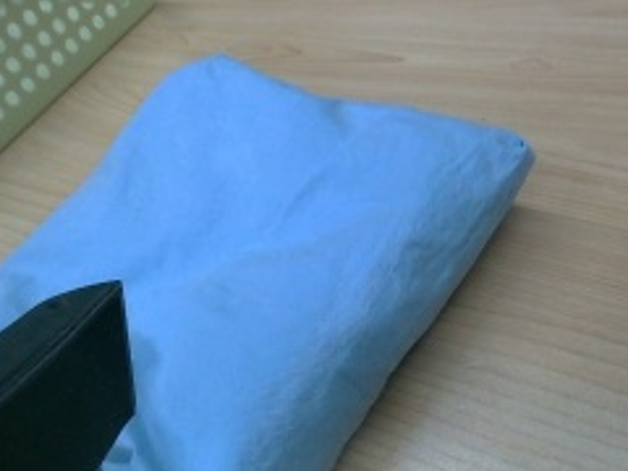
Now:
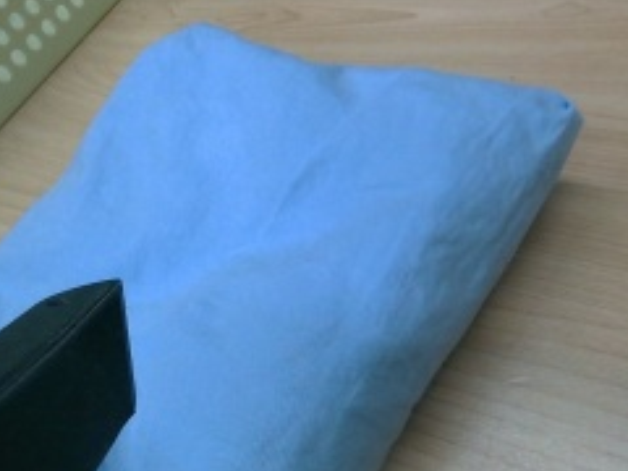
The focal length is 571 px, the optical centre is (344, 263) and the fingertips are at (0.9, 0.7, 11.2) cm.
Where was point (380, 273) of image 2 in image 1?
[367, 266]
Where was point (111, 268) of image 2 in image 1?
[132, 259]
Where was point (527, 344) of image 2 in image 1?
[482, 335]
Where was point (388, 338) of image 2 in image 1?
[372, 317]
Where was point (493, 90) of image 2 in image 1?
[464, 128]
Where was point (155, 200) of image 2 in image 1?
[173, 203]
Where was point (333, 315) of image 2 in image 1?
[328, 297]
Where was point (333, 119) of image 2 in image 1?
[331, 144]
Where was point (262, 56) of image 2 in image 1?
[274, 88]
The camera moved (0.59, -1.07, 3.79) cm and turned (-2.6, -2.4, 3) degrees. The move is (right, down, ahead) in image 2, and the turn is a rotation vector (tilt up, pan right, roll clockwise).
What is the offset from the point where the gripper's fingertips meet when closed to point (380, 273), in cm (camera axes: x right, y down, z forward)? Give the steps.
Same point in image 1: (367, 266)
Lens distortion: small
Without the rotation = (367, 266) rotated by (2.6, 2.4, -3) degrees = (390, 238)
Parallax in y = 238 − 273 = -35 px
Pixels from centre = 238 − 263 = -25 px
Depth = (focal length × move down − pixels from centre × move ahead) ÷ parallax = (571 × (-1.07) − (-25) × 3.79) ÷ (-35) = (-610.97 − (-94.75)) ÷ (-35) = -516.22 ÷ (-35) = 14.7 cm
Right of the camera = (x − centre x) × depth ÷ focal length = (380 − 344) × 14.7 ÷ 571 = 0.9 cm
Down from the camera = (y − centre y) × depth ÷ focal length = (273 − 263) × 14.7 ÷ 571 = 0.3 cm
Offset = (right, down, depth) − fingertips = (0.9, 0.3, 14.7) − (0.9, 0.7, 11.2) = (0.0, -0.4, 3.5) cm
Between the fingers? no
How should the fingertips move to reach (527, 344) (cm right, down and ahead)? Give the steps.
Same point in image 1: (482, 335)
Lens distortion: small
Without the rotation = (482, 335) rotated by (2.6, 2.4, -3) degrees = (510, 301)
Parallax in y = 301 − 344 = -43 px
Pixels from centre = 301 − 263 = 38 px
Depth = (focal length × move down − pixels from centre × move ahead) ÷ parallax = (571 × (-1.07) − 38 × 3.79) ÷ (-43) = (-610.97 − 144.02) ÷ (-43) = -754.99 ÷ (-43) = 17.6 cm
Right of the camera = (x − centre x) × depth ÷ focal length = (527 − 344) × 17.6 ÷ 571 = 5.6 cm
Down from the camera = (y − centre y) × depth ÷ focal length = (344 − 263) × 17.6 ÷ 571 = 2.5 cm
Offset = (right, down, depth) − fingertips = (5.6, 2.5, 17.6) − (0.9, 0.7, 11.2) = (4.7, 1.8, 6.4) cm
Between the fingers? no
